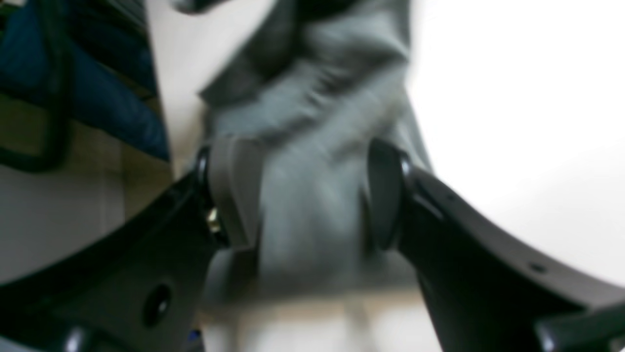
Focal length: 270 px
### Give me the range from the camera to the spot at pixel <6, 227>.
About 94.5 centimetres.

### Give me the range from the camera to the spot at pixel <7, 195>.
About 97.4 centimetres.

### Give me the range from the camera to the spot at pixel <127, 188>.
About 138.6 centimetres.

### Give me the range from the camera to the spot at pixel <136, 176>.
About 138.3 centimetres.

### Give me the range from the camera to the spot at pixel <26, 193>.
About 102.5 centimetres.

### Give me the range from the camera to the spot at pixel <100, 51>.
About 75.9 centimetres.

